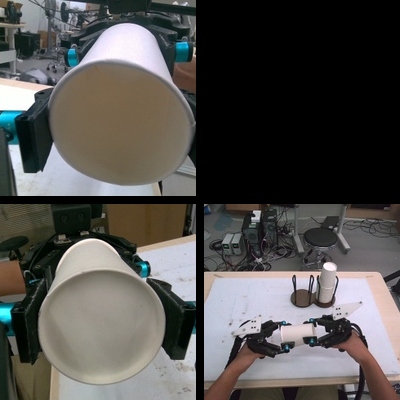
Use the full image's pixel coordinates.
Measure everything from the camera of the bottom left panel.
<question>Let me know the depth of the spot at x=2, y=349. Use centimeters. Answer in a sentence.</question>
<answer>The spot at x=2, y=349 is at a depth of 5.5 cm.</answer>
<question>Which one is less deep in the scene, the spot at x=91, y=278 or the spot at x=47, y=258? Answer in a sentence.</question>
<answer>In the depth comparison of the spot at x=91, y=278 and the spot at x=47, y=258, the closer one is the spot at x=91, y=278.</answer>
<question>the cup @ x=101, y=314 vs the spot at x=147, y=367, which is further away
Answer in a sentence.</question>
<answer>Out of the cup @ x=101, y=314 and the spot at x=147, y=367, the one further from the camera is the spot at x=147, y=367.</answer>
<question>What is the Euclidean distance between the spot at x=91, y=278 and the cup @ x=101, y=314, in centimeters? Answer in a sentence.</question>
<answer>The real-world distance between the spot at x=91, y=278 and the cup @ x=101, y=314 is approximately 1.6 cm.</answer>
<question>Depth reading at the spot at x=136, y=359, in centimeters? Answer in a sentence.</question>
<answer>The range from the camera to the spot at x=136, y=359 is 8.6 cm.</answer>
<question>How far away from the viewer does the spot at x=106, y=314 sit, in centimeters? Answer in a sentence.</question>
<answer>From the lens, the spot at x=106, y=314 is about 7.6 cm away.</answer>
<question>What's the depth to the spot at x=66, y=245, in centimeters? Answer in a sentence.</question>
<answer>From where the picture was taken, the spot at x=66, y=245 is about 19.4 cm away.</answer>
<question>Estimate how far the spot at x=66, y=245 lies from the spot at x=106, y=314 in the physical scene. Use centimeters. Answer in a sentence.</question>
<answer>The straight-line distance between the spot at x=106, y=314 and the spot at x=66, y=245 is 14.1 cm.</answer>
